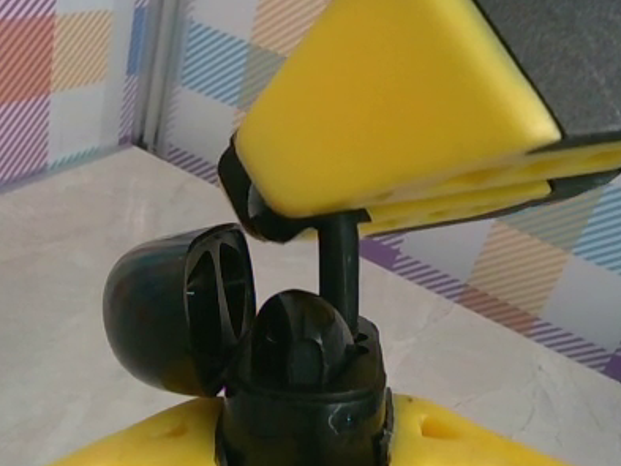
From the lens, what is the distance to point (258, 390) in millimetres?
70

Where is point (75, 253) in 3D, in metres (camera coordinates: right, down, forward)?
(-0.220, 0.019, 0.577)

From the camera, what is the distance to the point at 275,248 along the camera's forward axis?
677 mm

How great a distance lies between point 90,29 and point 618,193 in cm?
60.3

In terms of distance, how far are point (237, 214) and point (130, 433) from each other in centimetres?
4.0

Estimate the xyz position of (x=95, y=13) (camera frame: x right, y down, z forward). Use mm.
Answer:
(-245, -251, 691)

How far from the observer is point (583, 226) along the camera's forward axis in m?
0.665

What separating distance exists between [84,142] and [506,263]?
0.530 m

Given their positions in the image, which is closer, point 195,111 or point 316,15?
point 316,15

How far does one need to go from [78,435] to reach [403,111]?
403mm

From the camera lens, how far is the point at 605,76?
0.076 m

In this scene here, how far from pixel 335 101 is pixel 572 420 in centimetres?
56.0

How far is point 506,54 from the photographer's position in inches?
2.89

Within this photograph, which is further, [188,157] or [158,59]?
[188,157]

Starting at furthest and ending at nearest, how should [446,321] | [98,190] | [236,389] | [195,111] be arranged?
[195,111] → [98,190] → [446,321] → [236,389]

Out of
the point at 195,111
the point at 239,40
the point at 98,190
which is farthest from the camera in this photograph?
the point at 195,111

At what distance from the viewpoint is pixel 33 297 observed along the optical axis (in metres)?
0.513

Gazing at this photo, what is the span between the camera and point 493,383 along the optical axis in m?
0.576

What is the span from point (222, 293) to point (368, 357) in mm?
21

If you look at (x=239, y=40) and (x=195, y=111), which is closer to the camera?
(x=239, y=40)

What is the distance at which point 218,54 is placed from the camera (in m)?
0.786

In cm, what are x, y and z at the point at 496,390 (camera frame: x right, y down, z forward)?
(16.8, 14.2, 56.8)

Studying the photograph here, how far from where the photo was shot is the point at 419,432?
0.075 m
